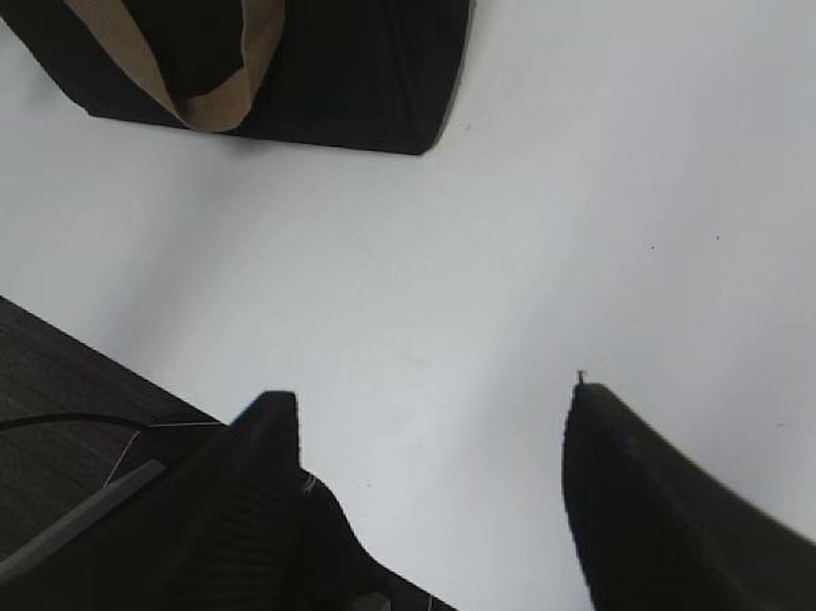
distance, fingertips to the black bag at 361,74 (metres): 0.280
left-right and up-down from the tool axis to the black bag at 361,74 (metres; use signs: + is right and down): (-0.032, -0.036)
